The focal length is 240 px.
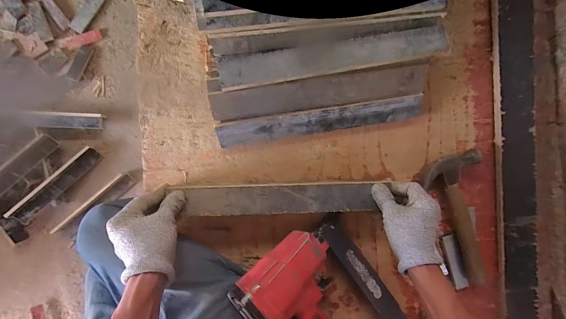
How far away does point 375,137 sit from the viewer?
46.2 centimetres

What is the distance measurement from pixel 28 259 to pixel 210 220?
1221 millimetres

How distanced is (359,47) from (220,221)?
38.2cm

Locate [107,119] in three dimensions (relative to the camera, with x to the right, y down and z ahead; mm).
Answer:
(-786, -181, 1090)

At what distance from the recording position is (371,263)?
471 millimetres

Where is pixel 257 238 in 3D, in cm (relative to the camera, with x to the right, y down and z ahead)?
(-4.8, 15.2, 47.1)

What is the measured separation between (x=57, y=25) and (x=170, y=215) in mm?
1206

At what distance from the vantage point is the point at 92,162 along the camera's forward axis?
1.07m

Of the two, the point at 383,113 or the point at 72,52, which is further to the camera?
the point at 72,52

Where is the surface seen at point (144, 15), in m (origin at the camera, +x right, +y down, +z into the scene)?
(-0.256, -0.267, 0.451)

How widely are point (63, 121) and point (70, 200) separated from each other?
0.35 meters

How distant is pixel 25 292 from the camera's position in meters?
1.11

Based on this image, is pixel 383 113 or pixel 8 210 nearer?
pixel 383 113

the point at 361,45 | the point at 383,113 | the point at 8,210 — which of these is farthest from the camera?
the point at 8,210

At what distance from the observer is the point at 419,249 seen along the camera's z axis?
32.4 cm

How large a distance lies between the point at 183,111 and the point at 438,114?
1.591 ft

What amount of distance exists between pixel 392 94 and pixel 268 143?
234 mm

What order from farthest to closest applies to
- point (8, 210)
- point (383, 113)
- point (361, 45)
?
point (8, 210) → point (383, 113) → point (361, 45)

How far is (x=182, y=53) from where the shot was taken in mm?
452

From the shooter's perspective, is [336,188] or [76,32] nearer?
[336,188]

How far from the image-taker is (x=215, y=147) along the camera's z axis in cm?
45.8

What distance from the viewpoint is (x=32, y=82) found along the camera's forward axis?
3.371 ft

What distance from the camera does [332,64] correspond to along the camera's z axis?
15.06 inches
